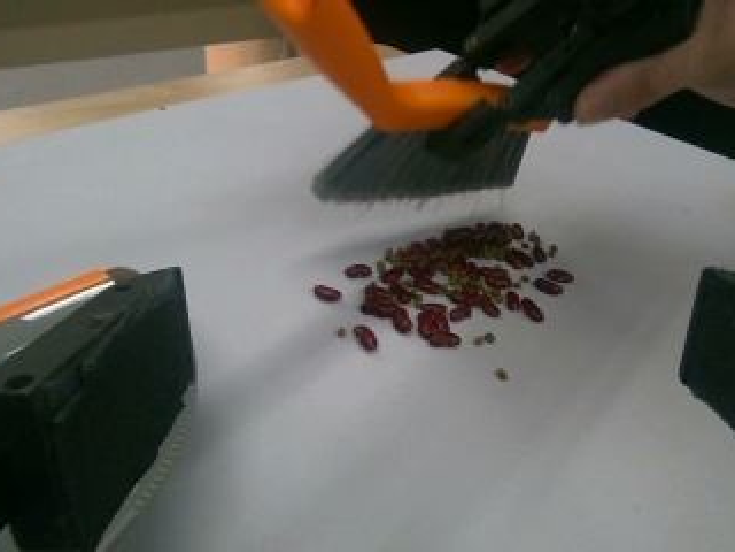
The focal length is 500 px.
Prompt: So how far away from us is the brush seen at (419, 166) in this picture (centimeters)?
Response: 27.6 centimeters or so.

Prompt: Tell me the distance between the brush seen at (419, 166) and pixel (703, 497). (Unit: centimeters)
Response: Just about 20.3 centimeters.

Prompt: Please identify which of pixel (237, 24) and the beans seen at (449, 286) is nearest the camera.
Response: The beans seen at (449, 286) is closer to the camera.

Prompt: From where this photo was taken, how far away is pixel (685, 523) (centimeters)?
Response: I'd say 19.2 centimeters.

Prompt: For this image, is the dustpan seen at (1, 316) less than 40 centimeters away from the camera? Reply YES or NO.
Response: YES

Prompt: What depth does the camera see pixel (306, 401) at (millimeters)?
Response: That's 217 millimeters.

